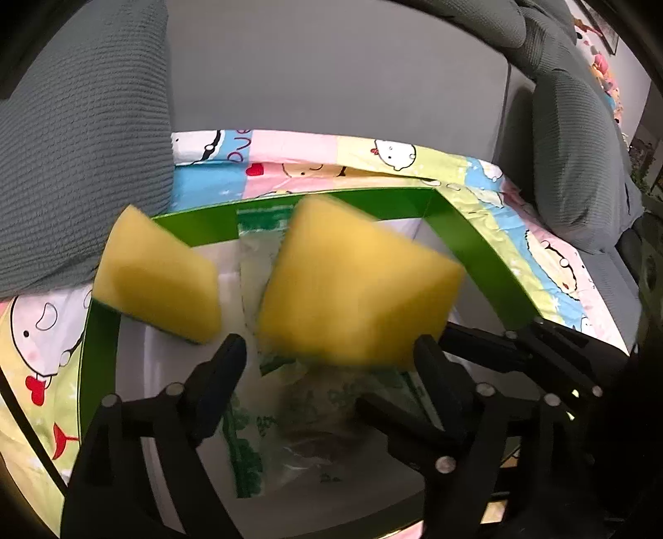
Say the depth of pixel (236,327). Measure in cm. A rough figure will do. 18 centimeters
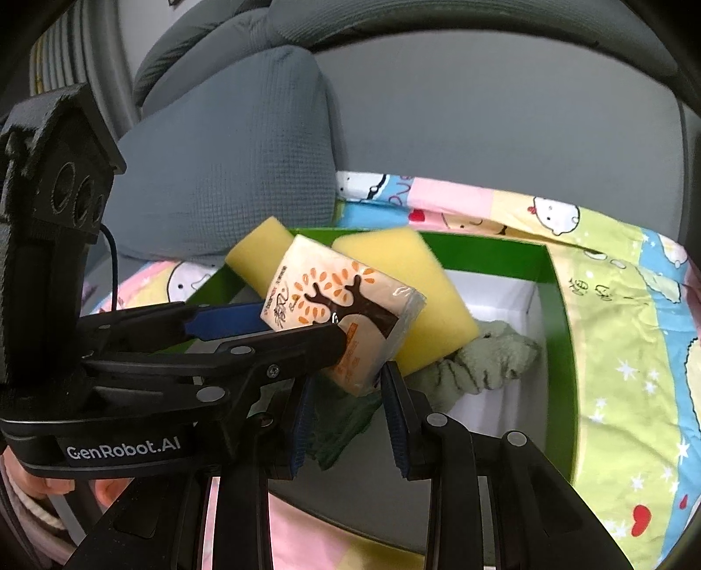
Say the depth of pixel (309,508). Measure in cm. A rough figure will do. 13 centimeters
